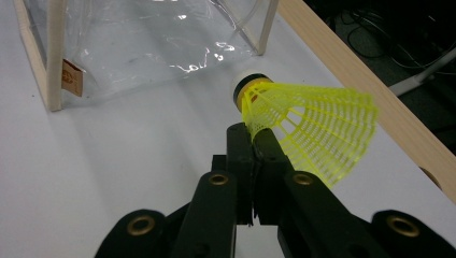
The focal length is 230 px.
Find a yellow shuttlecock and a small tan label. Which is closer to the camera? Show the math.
Yellow shuttlecock: at (318, 117), depth ≈ 12.7 cm
Small tan label: at (71, 72), depth ≈ 19.3 cm
Depths: 12.7 < 19.3
Closer to the camera: yellow shuttlecock
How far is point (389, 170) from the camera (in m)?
0.255
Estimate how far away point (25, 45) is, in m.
0.242
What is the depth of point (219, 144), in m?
0.234
